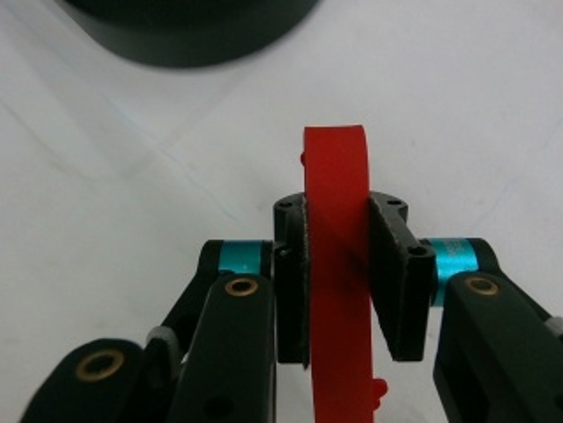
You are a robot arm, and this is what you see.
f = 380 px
[INFO] camera depth of the spot at <423, 231>: 15.9 centimeters.
[INFO] camera range to the spot at <500, 217>: 15.8 centimeters.
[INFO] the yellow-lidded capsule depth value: Can't see any yellow-lidded capsule.
[INFO] the red strap camera depth: 9.1 centimeters.
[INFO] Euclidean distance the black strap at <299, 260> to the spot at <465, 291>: Not found.
